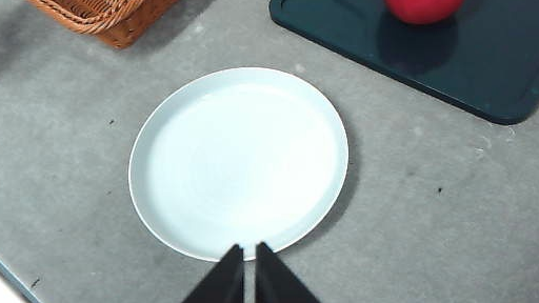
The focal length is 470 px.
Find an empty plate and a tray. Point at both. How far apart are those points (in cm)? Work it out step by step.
Empty plate: pixel (238, 162), depth ≈ 40.7 cm
Tray: pixel (523, 52), depth ≈ 41.1 cm
Difference in the image plane ≈ 26.3 cm
Depth difference = 41.1 − 40.7 = 0.4 cm
Distance = √(difference in the image plane² + depth difference²) = √(26.3² + 0.4²) = 26.3 cm
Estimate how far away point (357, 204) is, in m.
0.374
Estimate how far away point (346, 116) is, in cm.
41.7
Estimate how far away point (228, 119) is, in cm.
43.2
